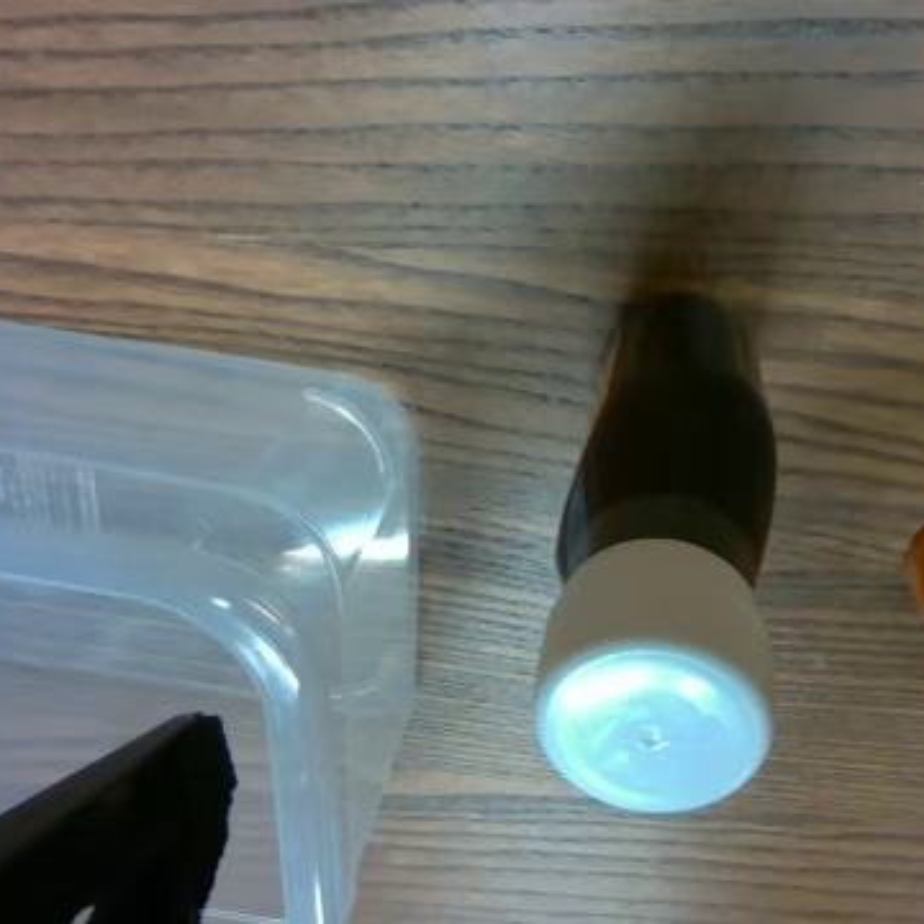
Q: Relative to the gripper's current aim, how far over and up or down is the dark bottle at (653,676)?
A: 0.009 metres to the right / 0.009 metres up.
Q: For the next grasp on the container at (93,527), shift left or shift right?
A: Left.
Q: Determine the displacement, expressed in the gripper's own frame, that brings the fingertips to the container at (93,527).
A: 0.140 metres to the left / 0.045 metres down / 0.134 metres forward.
